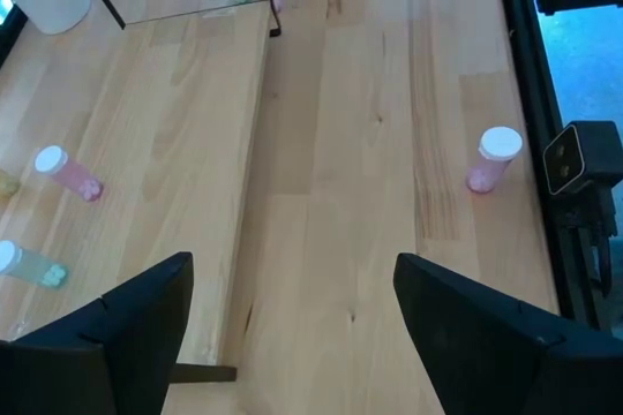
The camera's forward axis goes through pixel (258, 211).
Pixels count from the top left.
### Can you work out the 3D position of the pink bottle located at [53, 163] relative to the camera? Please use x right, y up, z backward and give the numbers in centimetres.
(-17.6, 4.1, -31.9)

